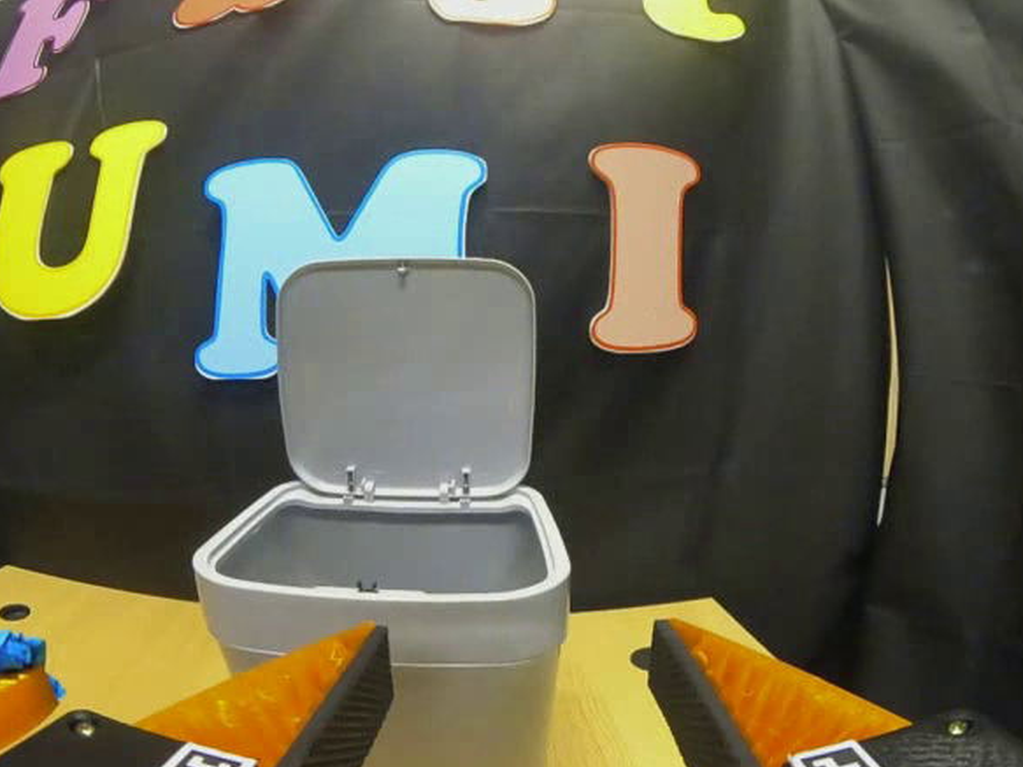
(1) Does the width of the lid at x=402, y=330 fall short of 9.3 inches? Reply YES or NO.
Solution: YES
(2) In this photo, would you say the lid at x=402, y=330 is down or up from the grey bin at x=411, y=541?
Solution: Up
